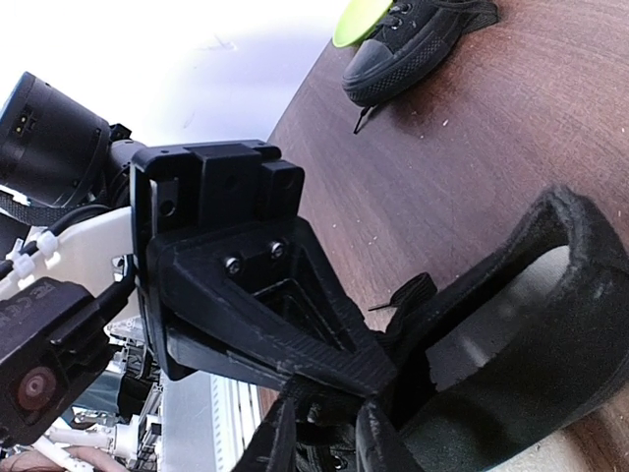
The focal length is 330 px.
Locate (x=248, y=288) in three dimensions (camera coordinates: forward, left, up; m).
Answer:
(0.118, 0.026, -0.020)

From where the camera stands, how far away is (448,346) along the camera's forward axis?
127mm

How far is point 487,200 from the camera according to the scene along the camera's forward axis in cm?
16.1

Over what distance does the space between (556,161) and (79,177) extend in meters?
0.231

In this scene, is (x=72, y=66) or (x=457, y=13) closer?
(x=457, y=13)

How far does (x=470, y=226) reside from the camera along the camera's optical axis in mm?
167

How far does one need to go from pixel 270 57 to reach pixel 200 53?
0.410 feet

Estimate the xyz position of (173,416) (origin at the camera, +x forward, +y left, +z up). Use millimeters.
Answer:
(550, 289, -361)

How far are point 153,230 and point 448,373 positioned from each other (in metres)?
0.126

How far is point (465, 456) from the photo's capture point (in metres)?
0.090

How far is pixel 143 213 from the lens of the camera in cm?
10.8

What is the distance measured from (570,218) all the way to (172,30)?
0.609 metres

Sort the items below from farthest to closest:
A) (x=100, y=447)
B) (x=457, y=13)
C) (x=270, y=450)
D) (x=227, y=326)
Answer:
(x=100, y=447) > (x=457, y=13) > (x=227, y=326) > (x=270, y=450)

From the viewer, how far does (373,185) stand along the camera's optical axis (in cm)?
25.5

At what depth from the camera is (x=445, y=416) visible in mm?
95

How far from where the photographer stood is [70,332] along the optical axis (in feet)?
0.238

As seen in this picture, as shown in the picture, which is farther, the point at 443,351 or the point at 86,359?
the point at 443,351
